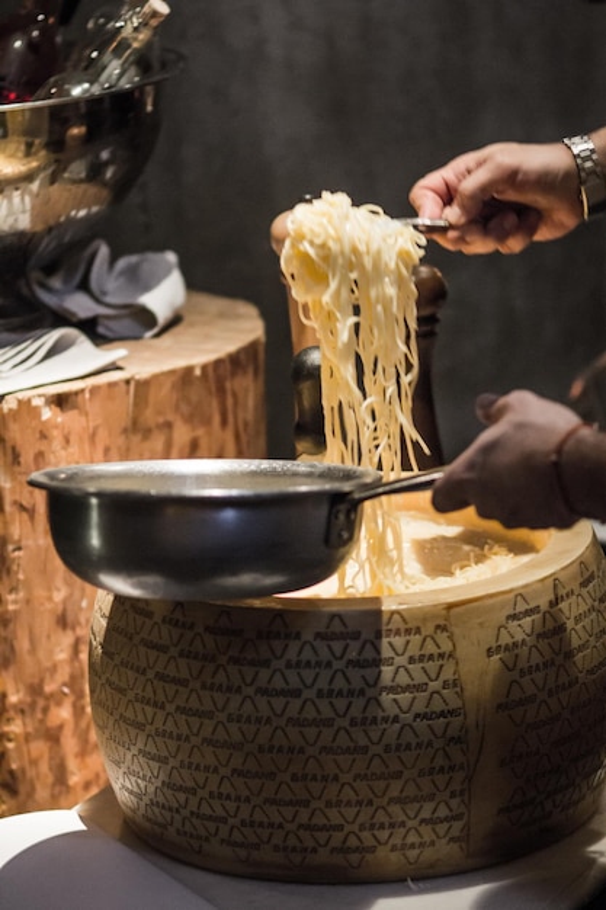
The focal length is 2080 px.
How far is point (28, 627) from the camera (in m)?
2.139
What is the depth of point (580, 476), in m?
1.479
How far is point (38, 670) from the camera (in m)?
2.162
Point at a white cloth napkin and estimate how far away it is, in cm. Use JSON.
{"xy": [112, 290], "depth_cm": 241.6}
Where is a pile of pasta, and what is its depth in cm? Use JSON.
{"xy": [365, 364], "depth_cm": 184.7}
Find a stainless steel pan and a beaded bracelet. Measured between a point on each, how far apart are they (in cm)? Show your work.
Stainless steel pan: at (208, 522), depth ≈ 150.7 cm
Beaded bracelet: at (558, 457), depth ≈ 148.1 cm
Difference in the image plane ≈ 25.5 cm
Depth difference = 150.7 - 148.1 = 2.6 cm
Total distance = √(difference in the image plane² + depth difference²) = √(25.5² + 2.6²) = 25.6 cm
